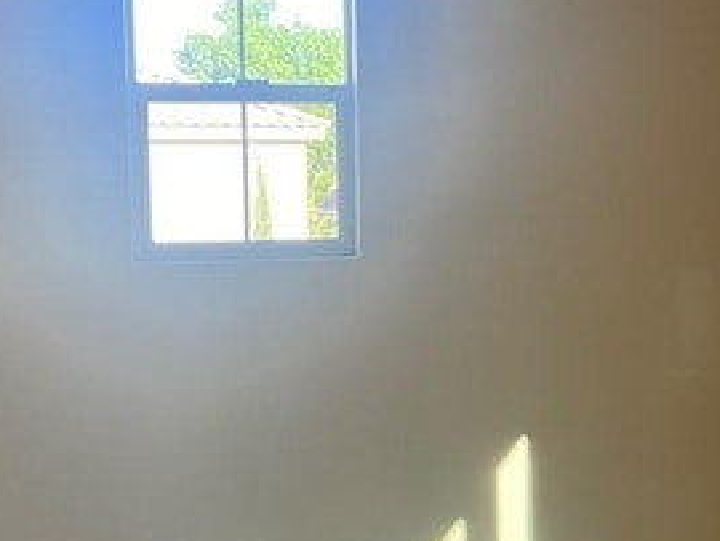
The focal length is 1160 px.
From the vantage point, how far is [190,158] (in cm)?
284

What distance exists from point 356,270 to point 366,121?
1.19 ft

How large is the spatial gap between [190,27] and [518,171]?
859mm

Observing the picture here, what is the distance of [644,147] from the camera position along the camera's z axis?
289cm

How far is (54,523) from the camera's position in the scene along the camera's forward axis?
2.82 meters

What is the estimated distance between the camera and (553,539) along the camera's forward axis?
2.95m

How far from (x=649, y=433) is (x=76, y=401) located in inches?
55.7

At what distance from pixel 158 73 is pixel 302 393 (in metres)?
0.84

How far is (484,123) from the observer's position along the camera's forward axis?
2844mm

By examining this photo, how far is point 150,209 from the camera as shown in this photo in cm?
283

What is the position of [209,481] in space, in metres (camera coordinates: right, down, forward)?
(-0.35, 0.50, 2.85)

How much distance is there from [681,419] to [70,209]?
1.60 m

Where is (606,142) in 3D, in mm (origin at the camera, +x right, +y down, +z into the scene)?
(621, -322, 2875)

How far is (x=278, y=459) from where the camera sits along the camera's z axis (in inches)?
113

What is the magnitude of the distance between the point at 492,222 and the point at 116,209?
0.89 m

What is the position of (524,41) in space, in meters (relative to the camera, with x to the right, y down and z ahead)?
(0.41, -0.57, 2.84)

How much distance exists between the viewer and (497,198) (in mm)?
2855

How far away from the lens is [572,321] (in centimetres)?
290
